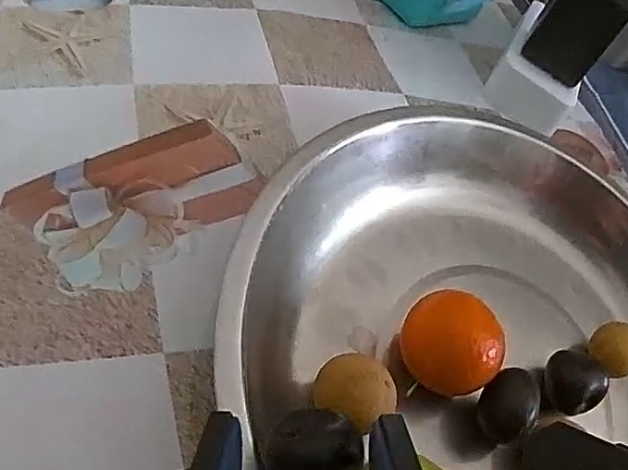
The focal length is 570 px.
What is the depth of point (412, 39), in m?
0.308
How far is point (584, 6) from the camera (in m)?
0.239
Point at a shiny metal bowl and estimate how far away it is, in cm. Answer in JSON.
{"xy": [400, 206], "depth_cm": 23.0}
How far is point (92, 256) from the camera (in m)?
0.186
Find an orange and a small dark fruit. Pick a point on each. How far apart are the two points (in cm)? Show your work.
Orange: at (451, 343), depth ≈ 17.7 cm
Small dark fruit: at (574, 380), depth ≈ 19.5 cm
Difference in the image plane ≈ 5.8 cm
Depth difference = 19.5 - 17.7 = 1.8 cm
Distance = √(difference in the image plane² + depth difference²) = √(5.8² + 1.8²) = 6.1 cm
